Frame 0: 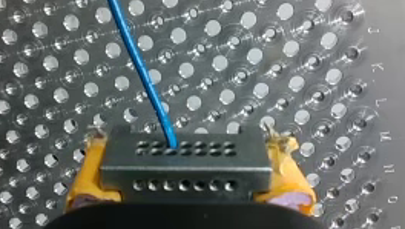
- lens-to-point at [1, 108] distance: 11.5 inches
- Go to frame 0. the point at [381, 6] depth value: 10.7 inches
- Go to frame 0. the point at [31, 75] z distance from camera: 11.2 inches
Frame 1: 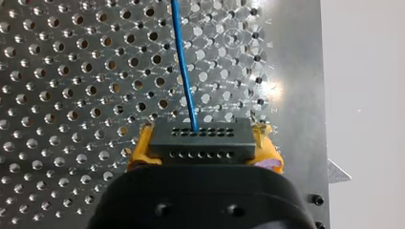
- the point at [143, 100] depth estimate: 10.9 inches
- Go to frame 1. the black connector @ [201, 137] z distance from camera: 4.6 inches
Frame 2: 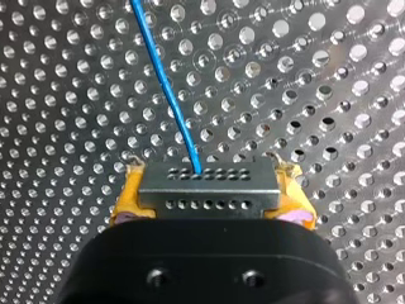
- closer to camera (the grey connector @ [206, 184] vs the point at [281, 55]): the grey connector @ [206, 184]
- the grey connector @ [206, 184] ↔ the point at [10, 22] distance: 9.6 inches
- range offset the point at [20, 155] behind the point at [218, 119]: 3.0 inches
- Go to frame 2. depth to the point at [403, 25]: 7.9 inches
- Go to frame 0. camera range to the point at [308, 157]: 11.6 inches
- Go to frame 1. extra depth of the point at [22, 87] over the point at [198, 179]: 6.7 inches
